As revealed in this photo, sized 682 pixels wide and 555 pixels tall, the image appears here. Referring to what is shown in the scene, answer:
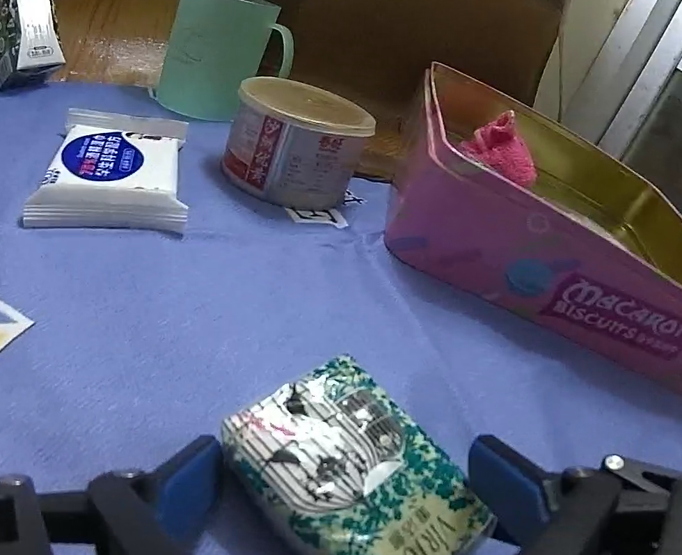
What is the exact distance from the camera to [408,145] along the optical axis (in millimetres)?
369

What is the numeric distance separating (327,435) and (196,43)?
321mm

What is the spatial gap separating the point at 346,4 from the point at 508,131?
193 mm

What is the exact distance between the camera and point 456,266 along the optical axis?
283mm

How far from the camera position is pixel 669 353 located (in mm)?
289

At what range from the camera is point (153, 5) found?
1.325 feet

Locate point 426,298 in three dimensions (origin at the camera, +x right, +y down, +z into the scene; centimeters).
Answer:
(4.5, 1.1, 27.2)

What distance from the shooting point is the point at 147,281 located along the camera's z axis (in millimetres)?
205

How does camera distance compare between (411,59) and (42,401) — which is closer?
(42,401)

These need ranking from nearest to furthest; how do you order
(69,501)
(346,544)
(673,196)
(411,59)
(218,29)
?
(69,501), (346,544), (218,29), (411,59), (673,196)

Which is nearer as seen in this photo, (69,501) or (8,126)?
(69,501)

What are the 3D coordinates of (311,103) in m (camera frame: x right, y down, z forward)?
(-0.018, -0.105, 0.299)

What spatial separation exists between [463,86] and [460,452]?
42.3cm

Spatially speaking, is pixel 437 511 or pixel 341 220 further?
pixel 341 220

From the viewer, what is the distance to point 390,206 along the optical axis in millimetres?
321

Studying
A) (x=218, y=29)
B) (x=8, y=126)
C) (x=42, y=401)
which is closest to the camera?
(x=42, y=401)

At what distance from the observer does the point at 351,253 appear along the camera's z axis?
275 millimetres

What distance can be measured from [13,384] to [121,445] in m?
0.044

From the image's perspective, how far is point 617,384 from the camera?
0.282 metres

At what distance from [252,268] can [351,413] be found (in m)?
0.112

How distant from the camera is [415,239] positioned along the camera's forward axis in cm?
28.3

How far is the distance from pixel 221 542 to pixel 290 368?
79 mm

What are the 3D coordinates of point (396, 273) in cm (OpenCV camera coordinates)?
(3.0, -0.2, 28.0)
